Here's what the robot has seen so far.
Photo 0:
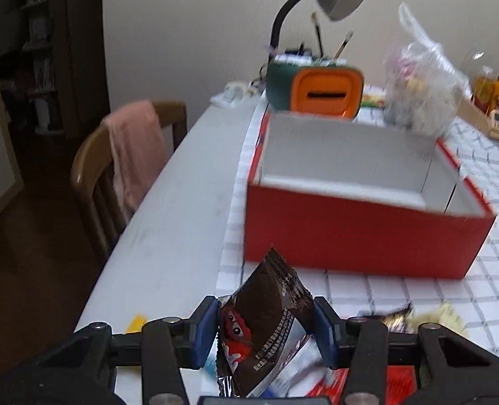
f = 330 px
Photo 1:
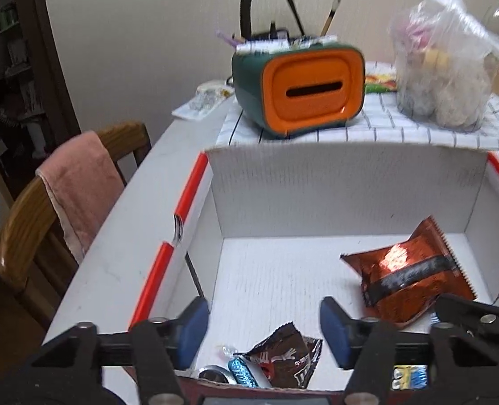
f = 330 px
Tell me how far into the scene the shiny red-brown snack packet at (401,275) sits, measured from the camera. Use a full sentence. Along the camera's viewing axis, the shiny red-brown snack packet at (401,275) is 23.7 cm out.
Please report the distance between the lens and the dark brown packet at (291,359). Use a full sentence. The distance between the lens and the dark brown packet at (291,359) is 20.7 cm.
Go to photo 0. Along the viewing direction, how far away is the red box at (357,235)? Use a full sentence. The distance from the camera to the red box at (357,235) is 33.0 cm.
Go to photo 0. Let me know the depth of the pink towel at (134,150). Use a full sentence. The pink towel at (134,150) lies at roughly 72.4 cm from the camera.
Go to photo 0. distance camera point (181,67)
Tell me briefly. Looking through the camera, point (181,67) is about 110.0 cm away.
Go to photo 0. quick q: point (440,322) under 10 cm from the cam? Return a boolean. False
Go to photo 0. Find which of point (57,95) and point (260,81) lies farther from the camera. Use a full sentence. Given point (57,95) and point (260,81), the farther one from the lens is point (57,95).
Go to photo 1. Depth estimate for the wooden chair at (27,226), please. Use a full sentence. From where the picture was taken, the wooden chair at (27,226) is about 44.2 cm away.
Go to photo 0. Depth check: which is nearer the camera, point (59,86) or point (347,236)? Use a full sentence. Out of point (59,86) and point (347,236), closest to the camera is point (347,236).
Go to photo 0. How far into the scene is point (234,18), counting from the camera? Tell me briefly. The range from the camera to point (234,18) is 99.4 cm.
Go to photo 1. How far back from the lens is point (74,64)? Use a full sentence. Seen from the camera, point (74,64) lies at a depth of 90.5 cm.
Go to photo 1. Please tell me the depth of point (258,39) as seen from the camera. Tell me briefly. In camera coordinates, point (258,39) has a depth of 51.7 cm.
